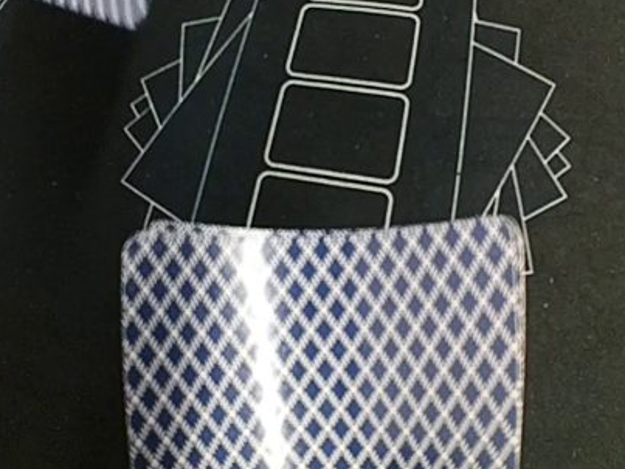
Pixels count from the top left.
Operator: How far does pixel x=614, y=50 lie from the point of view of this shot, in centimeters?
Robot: 16.8 cm
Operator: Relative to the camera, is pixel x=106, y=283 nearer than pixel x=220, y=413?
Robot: Nope
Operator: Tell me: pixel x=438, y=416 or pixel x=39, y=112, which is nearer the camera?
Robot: Pixel x=438, y=416
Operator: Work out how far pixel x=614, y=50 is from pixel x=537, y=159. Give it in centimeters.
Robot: 6.0 cm
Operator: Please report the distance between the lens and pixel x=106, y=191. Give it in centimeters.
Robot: 18.5 cm
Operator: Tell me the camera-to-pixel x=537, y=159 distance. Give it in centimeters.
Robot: 16.5 cm
